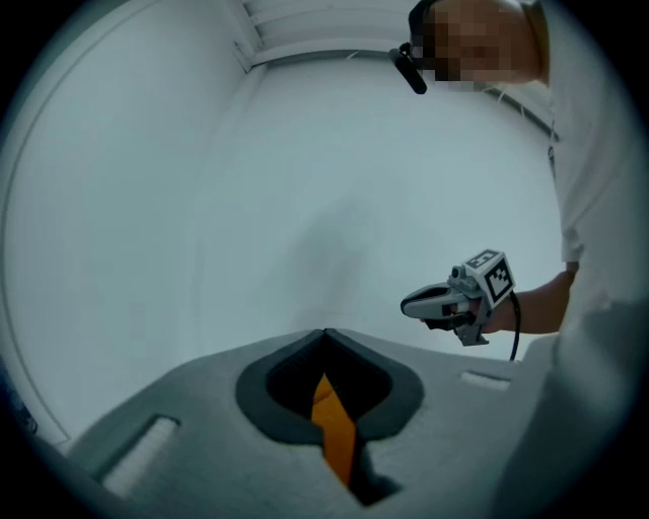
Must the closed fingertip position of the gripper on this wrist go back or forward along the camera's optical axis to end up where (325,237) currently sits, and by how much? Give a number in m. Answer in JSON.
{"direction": "forward", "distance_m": 0.569}

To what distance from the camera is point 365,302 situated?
64.4 centimetres

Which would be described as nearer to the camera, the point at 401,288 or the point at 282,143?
the point at 401,288

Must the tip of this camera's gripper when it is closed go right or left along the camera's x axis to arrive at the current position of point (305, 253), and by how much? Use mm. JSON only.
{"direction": "left", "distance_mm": 89}

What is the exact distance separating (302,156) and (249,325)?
3.034ft

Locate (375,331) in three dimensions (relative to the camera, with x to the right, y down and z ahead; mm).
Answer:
(232, 328, 625)

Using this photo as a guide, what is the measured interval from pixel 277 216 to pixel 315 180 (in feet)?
0.84

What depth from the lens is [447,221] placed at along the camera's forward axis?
61.1cm

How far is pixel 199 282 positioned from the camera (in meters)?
0.76

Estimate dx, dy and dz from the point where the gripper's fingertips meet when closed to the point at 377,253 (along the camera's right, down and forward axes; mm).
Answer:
(229, -75, 538)

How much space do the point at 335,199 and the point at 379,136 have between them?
46.1cm

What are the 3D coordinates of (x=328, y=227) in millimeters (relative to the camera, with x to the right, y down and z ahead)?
(20, -141, 680)

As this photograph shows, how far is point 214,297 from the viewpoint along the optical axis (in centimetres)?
73.9

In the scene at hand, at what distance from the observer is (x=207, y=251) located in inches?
29.75

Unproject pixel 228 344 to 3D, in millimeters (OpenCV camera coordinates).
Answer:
(-539, 486, 721)

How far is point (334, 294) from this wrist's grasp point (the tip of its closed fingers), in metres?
0.56

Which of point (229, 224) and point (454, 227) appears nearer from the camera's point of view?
point (454, 227)

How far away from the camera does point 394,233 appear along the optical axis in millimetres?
643

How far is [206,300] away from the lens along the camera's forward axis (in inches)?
29.31

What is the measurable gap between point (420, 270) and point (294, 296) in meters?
0.58

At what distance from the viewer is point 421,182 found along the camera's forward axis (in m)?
0.64

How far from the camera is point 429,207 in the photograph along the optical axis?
626 millimetres

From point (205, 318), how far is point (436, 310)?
3.505 feet

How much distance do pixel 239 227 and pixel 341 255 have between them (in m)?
0.54

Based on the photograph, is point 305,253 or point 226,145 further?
point 226,145
